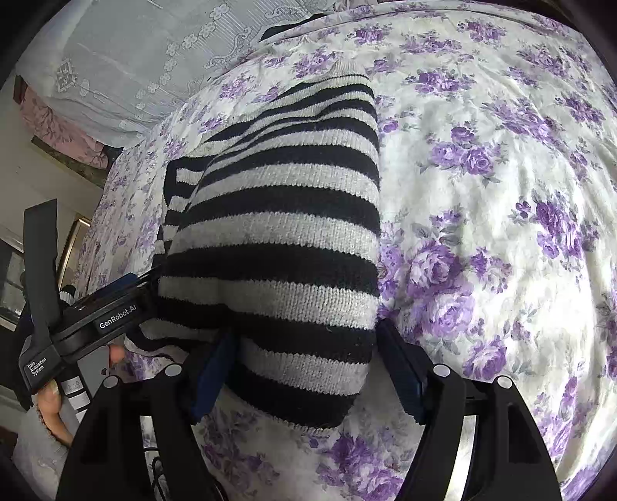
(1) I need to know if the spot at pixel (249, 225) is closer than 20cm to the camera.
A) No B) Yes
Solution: B)
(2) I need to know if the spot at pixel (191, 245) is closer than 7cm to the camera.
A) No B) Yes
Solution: A)
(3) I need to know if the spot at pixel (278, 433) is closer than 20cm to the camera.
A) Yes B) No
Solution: A)
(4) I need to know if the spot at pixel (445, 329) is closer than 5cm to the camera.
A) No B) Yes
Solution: A)
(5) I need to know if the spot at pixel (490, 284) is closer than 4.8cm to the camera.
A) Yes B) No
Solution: B)
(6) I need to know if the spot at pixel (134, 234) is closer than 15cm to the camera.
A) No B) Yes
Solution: A)
